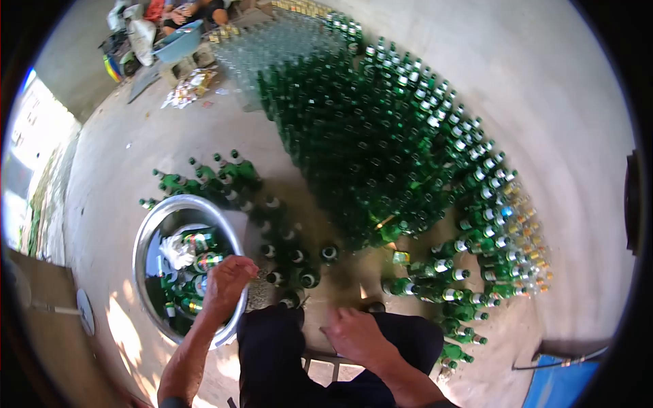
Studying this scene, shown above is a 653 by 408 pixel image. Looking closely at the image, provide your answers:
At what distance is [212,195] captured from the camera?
2.183ft

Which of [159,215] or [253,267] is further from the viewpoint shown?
[159,215]

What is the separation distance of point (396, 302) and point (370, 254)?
0.227 metres

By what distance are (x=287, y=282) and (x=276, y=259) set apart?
98 millimetres

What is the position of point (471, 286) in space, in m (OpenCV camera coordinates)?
(0.686, 0.384, 0.725)

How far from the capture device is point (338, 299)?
73.9 centimetres

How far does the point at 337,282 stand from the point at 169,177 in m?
0.822

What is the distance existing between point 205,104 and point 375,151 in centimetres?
106.2

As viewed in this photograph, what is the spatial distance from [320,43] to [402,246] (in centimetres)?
114.0

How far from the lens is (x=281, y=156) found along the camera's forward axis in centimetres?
96.6

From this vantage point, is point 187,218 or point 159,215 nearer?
point 159,215

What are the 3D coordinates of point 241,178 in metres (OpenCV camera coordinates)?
(-0.305, -0.093, 0.749)

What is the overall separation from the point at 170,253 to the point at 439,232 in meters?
1.066

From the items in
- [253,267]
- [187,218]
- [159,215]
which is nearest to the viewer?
[253,267]

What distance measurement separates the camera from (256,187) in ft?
2.704

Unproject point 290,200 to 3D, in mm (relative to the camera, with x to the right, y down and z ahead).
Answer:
(-130, -9, 850)

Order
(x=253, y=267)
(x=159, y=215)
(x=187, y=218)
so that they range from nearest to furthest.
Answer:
(x=253, y=267) → (x=159, y=215) → (x=187, y=218)

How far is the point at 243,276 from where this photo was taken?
1.109ft

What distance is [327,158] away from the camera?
2.459ft

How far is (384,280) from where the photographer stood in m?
0.758

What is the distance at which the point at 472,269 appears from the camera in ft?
2.497

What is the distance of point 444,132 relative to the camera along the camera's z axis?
30.76 inches
